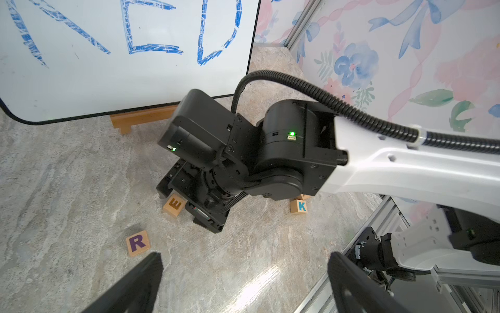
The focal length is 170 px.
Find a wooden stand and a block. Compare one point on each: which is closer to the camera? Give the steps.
Wooden stand: pixel (124, 120), depth ≈ 32.0 cm
Block: pixel (138, 241), depth ≈ 28.0 cm
Compare the depths: 28.0 < 32.0
Closer: block
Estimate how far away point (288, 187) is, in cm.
14.6
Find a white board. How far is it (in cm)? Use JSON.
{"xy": [92, 58], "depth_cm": 25.7}
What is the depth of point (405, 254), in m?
0.351
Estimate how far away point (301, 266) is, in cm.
41.4
